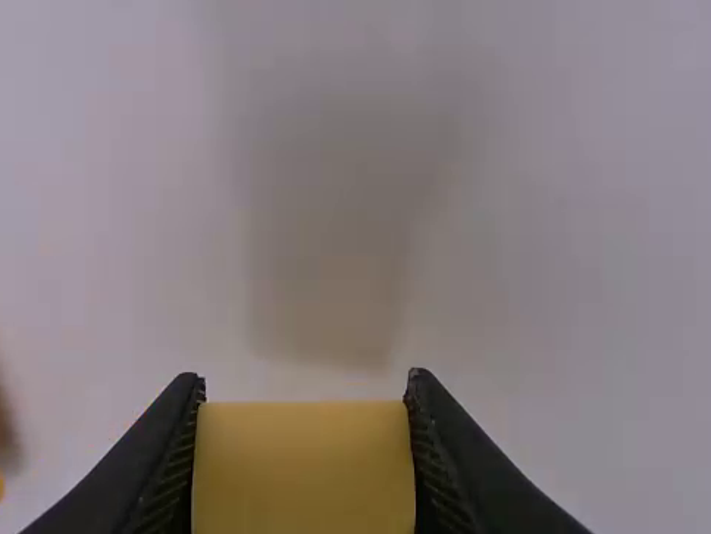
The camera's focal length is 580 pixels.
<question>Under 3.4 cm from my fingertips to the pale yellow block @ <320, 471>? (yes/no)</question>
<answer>yes</answer>
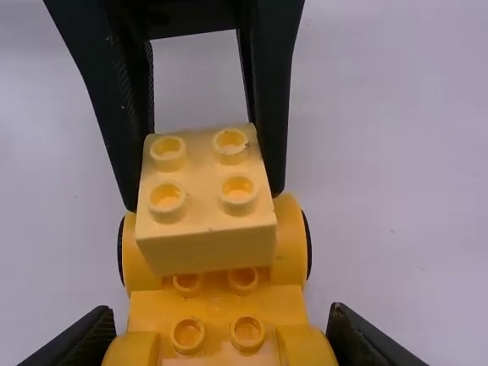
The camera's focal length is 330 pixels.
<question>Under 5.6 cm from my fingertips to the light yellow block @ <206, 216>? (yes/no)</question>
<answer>yes</answer>
